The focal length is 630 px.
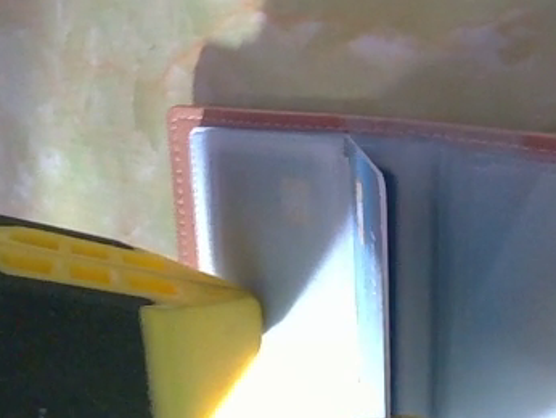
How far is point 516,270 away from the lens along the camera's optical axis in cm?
11.2

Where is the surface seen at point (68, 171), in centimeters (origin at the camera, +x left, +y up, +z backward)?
(7.1, 1.3, -22.8)

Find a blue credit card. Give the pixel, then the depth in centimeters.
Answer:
(370,267), 12.9 centimeters

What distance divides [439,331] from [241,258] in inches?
2.20

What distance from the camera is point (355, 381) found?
144mm

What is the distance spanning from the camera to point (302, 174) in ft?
0.461

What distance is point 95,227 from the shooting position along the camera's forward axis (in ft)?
0.734

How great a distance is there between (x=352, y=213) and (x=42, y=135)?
0.472 feet

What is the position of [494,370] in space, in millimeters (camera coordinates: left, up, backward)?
(-43, -32, -120)

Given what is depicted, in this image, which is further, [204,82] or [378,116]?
[204,82]

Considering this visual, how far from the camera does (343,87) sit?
0.454 feet

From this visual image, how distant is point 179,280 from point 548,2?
0.097 m

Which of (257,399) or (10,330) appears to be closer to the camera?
(10,330)

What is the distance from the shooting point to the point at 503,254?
11.3 centimetres

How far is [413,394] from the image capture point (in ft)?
0.438

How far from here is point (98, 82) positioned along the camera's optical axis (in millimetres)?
204

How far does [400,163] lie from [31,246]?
8.0cm

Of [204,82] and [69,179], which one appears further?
[69,179]
